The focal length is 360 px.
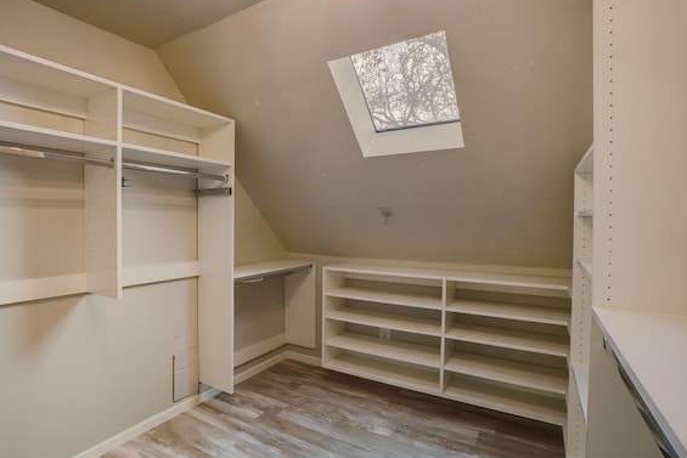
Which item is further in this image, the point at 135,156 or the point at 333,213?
the point at 333,213

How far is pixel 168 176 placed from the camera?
2.42 metres

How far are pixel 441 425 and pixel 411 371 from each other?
539mm

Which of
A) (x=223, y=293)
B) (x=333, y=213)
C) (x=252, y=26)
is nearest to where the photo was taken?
(x=252, y=26)

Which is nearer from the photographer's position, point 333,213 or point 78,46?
point 78,46

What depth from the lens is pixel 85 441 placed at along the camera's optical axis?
6.52 ft

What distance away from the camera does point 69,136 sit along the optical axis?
1.64 meters

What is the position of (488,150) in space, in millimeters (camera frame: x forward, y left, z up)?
(2112, -824, 453)

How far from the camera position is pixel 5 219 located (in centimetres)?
168

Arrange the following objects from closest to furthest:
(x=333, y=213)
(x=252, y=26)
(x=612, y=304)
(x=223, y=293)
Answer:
(x=612, y=304) < (x=252, y=26) < (x=223, y=293) < (x=333, y=213)

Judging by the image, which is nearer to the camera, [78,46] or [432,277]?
[78,46]

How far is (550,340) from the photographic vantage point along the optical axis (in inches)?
101

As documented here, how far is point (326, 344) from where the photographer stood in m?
3.05

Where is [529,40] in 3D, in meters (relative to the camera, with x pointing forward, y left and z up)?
(1.65, -0.82, 0.84)

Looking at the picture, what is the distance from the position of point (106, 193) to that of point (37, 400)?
111 centimetres

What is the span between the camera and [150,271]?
7.49ft

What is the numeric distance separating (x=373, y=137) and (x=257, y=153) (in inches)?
36.0

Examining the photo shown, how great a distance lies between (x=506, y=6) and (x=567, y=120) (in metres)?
0.65

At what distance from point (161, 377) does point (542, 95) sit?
2.81 meters

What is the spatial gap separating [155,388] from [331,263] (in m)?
1.71

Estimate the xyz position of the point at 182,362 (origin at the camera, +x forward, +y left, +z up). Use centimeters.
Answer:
(255, 115, -95)

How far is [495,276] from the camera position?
8.69 feet

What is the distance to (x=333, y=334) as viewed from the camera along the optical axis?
3179 mm
